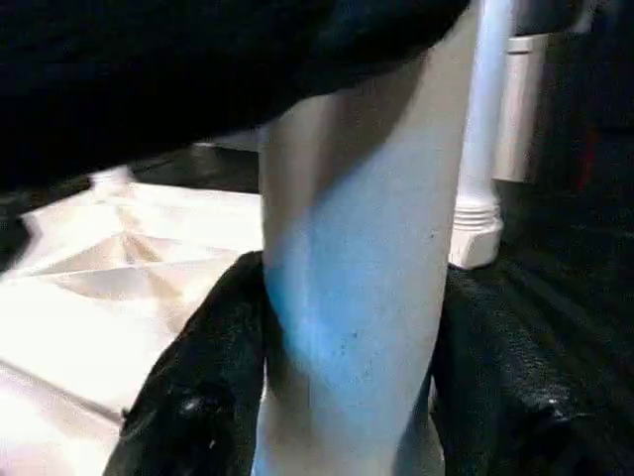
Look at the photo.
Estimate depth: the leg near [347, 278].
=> Its depth is about 7.4 centimetres.
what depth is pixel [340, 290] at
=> Around 7.5 centimetres.
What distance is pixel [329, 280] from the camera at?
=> That's 7.5 centimetres.
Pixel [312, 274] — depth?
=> About 7.6 centimetres from the camera.
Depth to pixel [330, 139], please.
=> I'd say 6.7 centimetres.
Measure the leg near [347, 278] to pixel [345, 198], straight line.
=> It comes to 1.5 centimetres.
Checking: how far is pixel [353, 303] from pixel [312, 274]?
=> Straight line: 1.0 centimetres.
